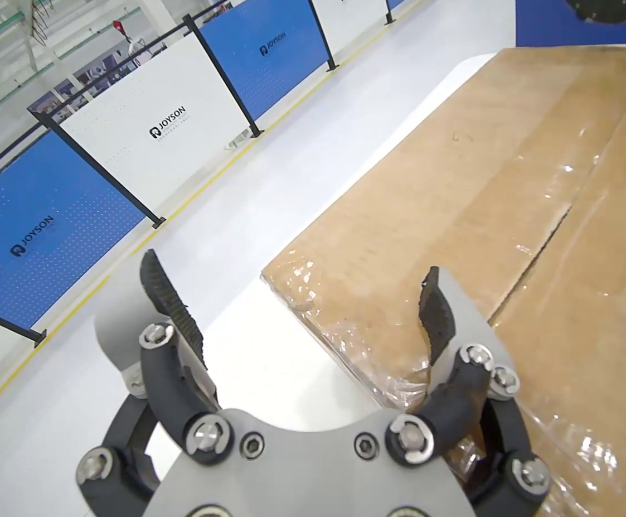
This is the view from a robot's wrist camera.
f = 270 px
How far into the scene is the yellow-lined glossy floor at (309,143), counting from the camera?
Answer: Roughly 2.37 metres
Distance of the yellow-lined glossy floor at (309,143) relative to the spot at pixel (78,203)?
Answer: Roughly 2.02 metres
depth of the spot at pixel (28,325)
Answer: Roughly 2.10 metres
Estimate how far from the lens the spot at pixel (71,337) is.
Answer: Roughly 1.95 metres
How much distance separates the camera from the spot at pixel (243,356)?
Answer: Roughly 0.34 metres
How do the spot at pixel (71,423) and the spot at pixel (78,203) compare, which is closer to the camera?
Answer: The spot at pixel (71,423)
